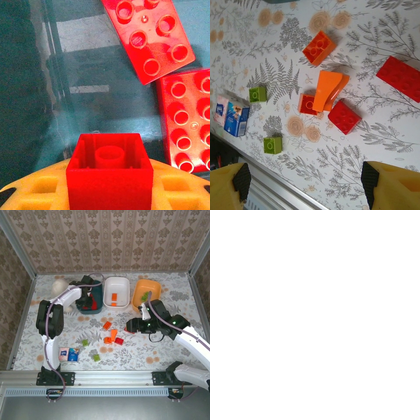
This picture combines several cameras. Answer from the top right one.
which is nearer, the orange square at (318, 47) or the point at (273, 191) Of the orange square at (318, 47) and the point at (273, 191), nearest the camera position is the orange square at (318, 47).
From this vantage point, how far off is the small red block at (344, 117), in cm? Roughly is fine. The small red block at (344, 117) lies at roughly 26 cm from the camera.
Quick one: depth of the packet at (233, 116), in cm? Roughly is fine. The z-distance from the camera to the packet at (233, 116) is 39 cm.
Please tell me the depth of the point at (399, 23) as seen from the camera. (in cm) Roughly is fine. As far as I can tell, the point at (399, 23) is 24 cm from the camera.
Farther one, the point at (216, 147) or the point at (261, 84)? Given the point at (216, 147) and the point at (261, 84), the farther one from the lens is the point at (216, 147).
